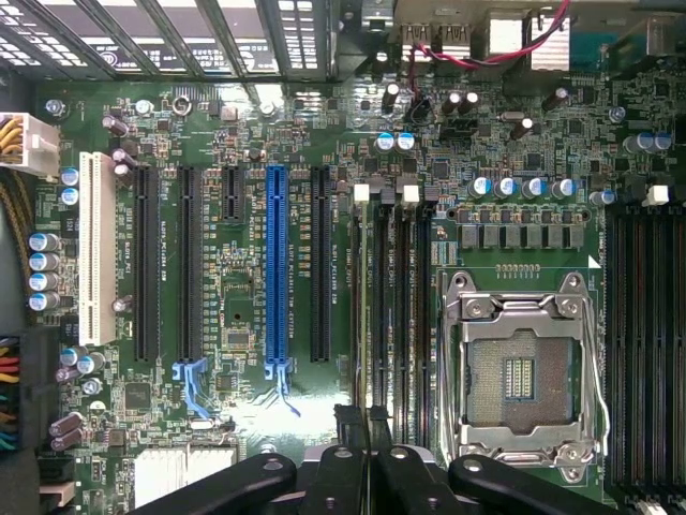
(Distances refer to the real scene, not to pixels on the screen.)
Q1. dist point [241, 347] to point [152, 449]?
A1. around 6.4 centimetres

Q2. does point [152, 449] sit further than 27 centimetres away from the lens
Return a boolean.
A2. false

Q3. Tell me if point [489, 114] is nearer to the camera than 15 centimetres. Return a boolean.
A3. false

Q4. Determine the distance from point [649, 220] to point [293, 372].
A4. around 18.6 centimetres

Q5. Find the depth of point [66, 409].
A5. around 19.7 centimetres

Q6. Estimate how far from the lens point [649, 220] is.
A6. around 20.1 centimetres

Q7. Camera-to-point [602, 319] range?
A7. around 20.5 centimetres

